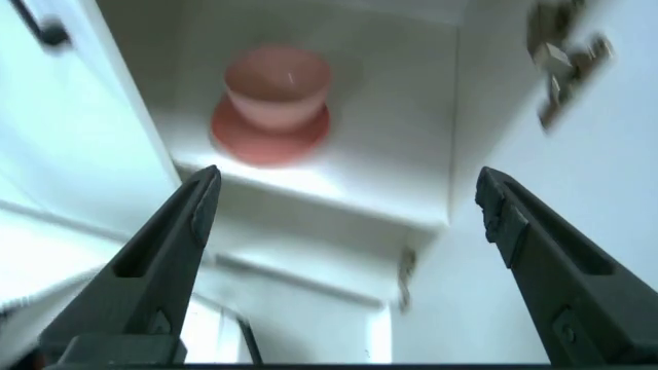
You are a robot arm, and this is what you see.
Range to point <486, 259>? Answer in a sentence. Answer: From the viewpoint of this photo, point <486, 259> is 30.3cm away.
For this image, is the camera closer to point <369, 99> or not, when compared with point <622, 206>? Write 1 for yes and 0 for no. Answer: 0
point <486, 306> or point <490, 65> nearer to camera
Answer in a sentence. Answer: In this photo, of point <486, 306> and point <490, 65>, the one closer to the camera is point <486, 306>.
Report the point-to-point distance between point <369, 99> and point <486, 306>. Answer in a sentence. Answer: Point <369, 99> and point <486, 306> are 33.5cm apart.
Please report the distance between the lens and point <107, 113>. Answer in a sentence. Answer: The estimated depth of point <107, 113> from the camera is 36.1cm.
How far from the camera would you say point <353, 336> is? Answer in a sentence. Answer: In this image, the depth of point <353, 336> is roughly 70.6cm.
